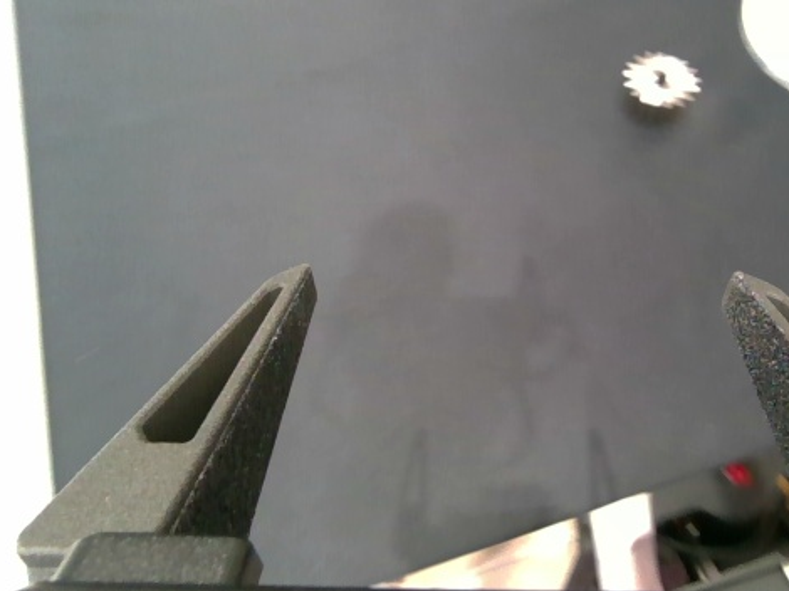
Query: What would you say the width of the gear at (660, 76) is (inches)? Round it. Answer in JSON.
Result: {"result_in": 2}
Query: What's the camera depth reading for the gear at (660, 76) (inches)? Round it. Answer in JSON.
Result: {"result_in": 15}
